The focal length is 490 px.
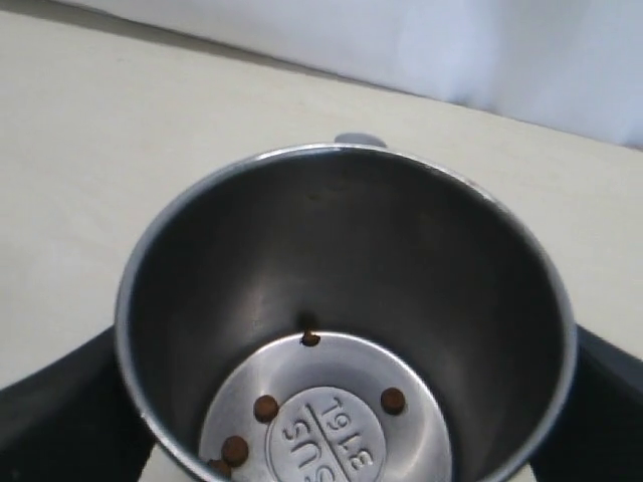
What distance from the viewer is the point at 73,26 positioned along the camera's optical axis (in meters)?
0.356

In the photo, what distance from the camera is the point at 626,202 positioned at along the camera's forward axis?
0.259m

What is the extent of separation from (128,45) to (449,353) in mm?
313

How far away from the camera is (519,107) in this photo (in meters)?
0.306

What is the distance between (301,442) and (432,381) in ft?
0.153

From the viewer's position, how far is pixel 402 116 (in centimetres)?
30.3

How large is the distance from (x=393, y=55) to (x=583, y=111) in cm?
11.7

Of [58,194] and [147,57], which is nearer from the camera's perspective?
[58,194]

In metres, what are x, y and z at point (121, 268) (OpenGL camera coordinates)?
(-0.080, -0.019, -0.200)

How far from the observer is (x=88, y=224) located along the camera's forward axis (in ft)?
0.710

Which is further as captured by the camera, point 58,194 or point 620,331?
point 58,194

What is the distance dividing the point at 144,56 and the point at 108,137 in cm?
9.5

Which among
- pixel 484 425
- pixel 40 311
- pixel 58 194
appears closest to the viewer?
pixel 484 425

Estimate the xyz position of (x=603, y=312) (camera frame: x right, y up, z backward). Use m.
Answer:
(0.116, -0.037, -0.205)

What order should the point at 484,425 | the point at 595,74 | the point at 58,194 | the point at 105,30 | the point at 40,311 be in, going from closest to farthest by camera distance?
the point at 484,425 < the point at 40,311 < the point at 58,194 < the point at 595,74 < the point at 105,30

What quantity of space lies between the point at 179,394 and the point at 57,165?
17.5cm

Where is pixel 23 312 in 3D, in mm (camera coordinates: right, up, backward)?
(-108, -33, -182)

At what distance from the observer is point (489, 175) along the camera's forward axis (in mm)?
267

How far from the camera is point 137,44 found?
34.3 cm

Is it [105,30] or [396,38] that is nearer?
[396,38]

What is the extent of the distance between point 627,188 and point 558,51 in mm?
84

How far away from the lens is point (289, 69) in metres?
0.336

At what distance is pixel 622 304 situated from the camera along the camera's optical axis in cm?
20.9
